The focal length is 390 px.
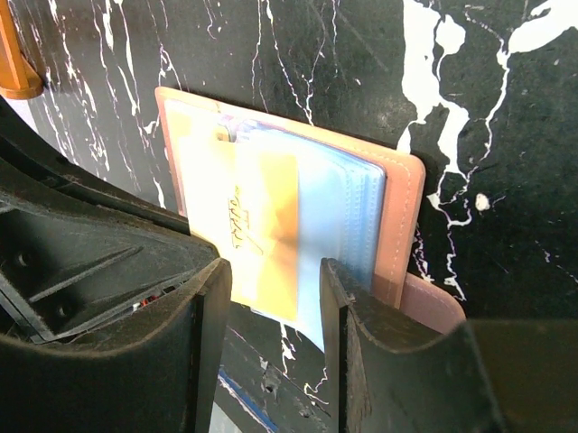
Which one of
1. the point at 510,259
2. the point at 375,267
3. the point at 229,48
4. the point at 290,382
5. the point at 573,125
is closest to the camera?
the point at 573,125

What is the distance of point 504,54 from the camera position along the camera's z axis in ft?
0.289

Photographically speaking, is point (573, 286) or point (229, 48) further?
point (229, 48)

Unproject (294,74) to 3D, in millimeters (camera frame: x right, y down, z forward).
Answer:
(2, -50, 139)

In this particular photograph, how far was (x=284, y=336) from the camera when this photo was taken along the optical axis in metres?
0.215

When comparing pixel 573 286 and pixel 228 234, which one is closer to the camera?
pixel 573 286

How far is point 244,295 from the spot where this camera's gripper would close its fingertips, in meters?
0.050

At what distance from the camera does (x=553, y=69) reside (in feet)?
0.270

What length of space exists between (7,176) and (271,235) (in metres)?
0.103

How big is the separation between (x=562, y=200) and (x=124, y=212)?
160 mm

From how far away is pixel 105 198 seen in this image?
0.573 ft

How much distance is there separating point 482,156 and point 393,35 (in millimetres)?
41

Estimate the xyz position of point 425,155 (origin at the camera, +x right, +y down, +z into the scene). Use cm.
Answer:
(3.9, -1.7, 11.2)

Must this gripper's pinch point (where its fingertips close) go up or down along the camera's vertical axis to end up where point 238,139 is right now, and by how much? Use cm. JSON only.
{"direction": "up", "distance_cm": 5.0}

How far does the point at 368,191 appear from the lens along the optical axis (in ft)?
0.403

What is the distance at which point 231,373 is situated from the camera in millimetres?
308

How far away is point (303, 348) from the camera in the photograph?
20.4 cm

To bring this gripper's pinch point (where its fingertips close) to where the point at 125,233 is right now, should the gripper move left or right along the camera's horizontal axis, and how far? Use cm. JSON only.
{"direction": "left", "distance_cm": 6.2}

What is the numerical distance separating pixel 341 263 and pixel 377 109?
55 mm

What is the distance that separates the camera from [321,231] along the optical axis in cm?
14.6

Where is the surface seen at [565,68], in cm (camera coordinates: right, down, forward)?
(5.8, -3.1, 8.1)

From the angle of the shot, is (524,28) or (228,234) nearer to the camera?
(524,28)

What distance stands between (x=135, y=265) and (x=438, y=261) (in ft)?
0.418

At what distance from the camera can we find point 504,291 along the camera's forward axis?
4.26 inches

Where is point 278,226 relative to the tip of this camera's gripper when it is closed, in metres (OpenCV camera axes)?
(0.002, -0.015, 0.012)

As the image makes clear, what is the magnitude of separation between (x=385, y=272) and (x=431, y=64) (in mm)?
66

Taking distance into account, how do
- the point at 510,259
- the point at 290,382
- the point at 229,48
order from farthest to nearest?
1. the point at 290,382
2. the point at 229,48
3. the point at 510,259
